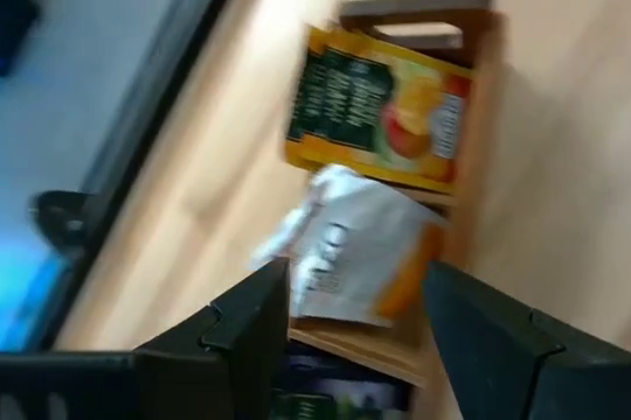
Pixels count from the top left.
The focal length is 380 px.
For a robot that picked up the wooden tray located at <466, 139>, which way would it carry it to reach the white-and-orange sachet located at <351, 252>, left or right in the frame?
Left.
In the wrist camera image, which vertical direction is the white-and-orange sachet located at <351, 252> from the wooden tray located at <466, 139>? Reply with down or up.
Down.
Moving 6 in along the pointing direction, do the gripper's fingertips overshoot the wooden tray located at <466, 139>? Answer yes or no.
Yes.
